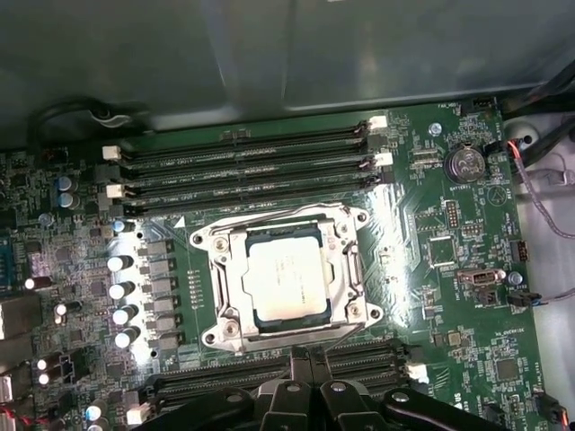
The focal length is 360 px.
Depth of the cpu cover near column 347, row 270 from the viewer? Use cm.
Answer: about 19.9 centimeters
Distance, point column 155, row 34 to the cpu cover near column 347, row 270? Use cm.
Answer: about 14.4 centimeters
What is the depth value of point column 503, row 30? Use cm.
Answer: about 14.3 centimeters
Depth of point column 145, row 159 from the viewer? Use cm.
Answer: about 19.8 centimeters
